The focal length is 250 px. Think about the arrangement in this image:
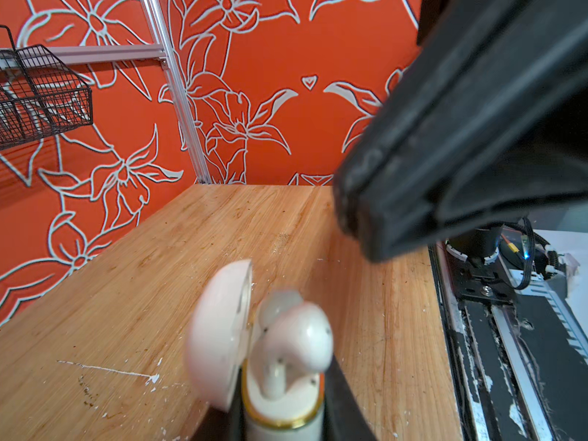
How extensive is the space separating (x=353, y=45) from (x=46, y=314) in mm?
831

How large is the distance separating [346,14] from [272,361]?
2.335 ft

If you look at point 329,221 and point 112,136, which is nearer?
point 329,221

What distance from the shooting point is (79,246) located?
1.797 ft

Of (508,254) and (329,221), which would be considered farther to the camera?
(329,221)

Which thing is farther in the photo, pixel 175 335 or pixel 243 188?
pixel 243 188

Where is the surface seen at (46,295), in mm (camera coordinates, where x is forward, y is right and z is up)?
(466, -494, -140)

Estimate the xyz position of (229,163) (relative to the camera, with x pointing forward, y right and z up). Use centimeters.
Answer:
(88.1, -23.6, 19.4)

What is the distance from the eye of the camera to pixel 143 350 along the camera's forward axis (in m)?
0.348

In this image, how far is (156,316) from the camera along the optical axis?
39.5cm

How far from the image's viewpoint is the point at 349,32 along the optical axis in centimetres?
58.7

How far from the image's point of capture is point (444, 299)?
364mm

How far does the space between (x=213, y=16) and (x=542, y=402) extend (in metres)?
0.920

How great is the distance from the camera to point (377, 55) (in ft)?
1.947

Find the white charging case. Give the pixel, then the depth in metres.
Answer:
(283, 414), 0.058 metres

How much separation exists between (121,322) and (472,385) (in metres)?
0.484

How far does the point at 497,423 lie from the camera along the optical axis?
24.9cm

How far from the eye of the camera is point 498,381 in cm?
27.7
